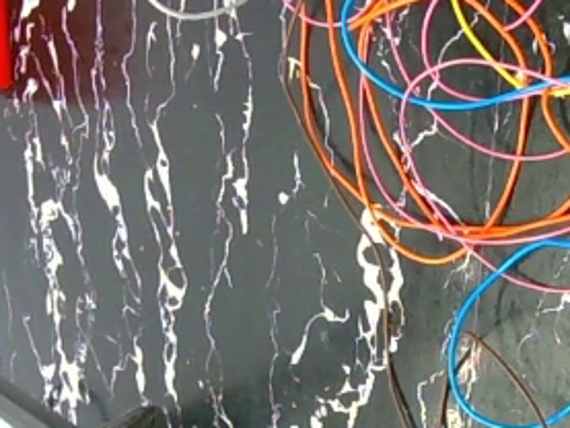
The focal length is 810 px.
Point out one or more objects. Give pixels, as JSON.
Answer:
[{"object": "cables", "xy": [544, 83]}]

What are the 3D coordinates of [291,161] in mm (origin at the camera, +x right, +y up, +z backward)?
(4, 23, -371)

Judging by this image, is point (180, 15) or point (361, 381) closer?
point (361, 381)

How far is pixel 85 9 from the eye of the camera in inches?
19.24

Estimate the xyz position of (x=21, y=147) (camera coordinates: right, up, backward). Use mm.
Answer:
(-173, 42, -577)

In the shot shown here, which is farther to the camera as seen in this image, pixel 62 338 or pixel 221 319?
pixel 62 338

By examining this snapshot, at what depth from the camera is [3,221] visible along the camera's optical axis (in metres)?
0.619

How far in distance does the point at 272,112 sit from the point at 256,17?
0.138ft

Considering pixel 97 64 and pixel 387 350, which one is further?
pixel 97 64

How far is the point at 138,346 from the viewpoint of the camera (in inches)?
19.55

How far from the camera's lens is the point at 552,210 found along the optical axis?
270mm

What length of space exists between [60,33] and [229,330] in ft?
0.703

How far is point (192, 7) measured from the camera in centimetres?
41.3

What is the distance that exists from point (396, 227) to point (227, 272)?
4.75 inches

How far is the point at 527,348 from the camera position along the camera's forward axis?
283mm

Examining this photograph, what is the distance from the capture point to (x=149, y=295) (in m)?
0.480

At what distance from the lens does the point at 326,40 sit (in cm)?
34.5

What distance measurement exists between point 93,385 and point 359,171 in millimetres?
297
